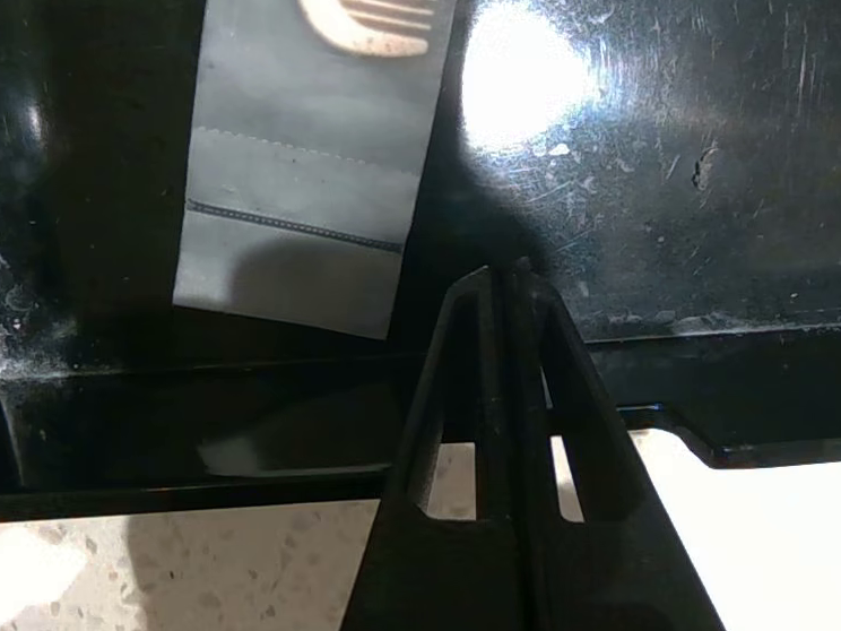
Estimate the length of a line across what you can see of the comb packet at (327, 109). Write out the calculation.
Actual size ≈ 4.3 cm
Edge pixels: (196, 87), (431, 128)
Size in the image = sqrt((431 - 196)^2 + (128 - 87)^2) = 239 px
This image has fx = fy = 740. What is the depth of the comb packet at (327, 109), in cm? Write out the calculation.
Distance from the camera = focal length * actual size / size in the image = 740 * 4.3 / 239 = 13.3 cm
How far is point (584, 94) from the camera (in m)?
0.135
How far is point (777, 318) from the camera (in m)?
0.150
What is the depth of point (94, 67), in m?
0.128
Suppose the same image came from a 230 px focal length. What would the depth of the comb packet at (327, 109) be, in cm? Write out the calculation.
Distance from the camera = focal length * actual size / size in the image = 230 * 4.3 / 239 = 4.1 cm
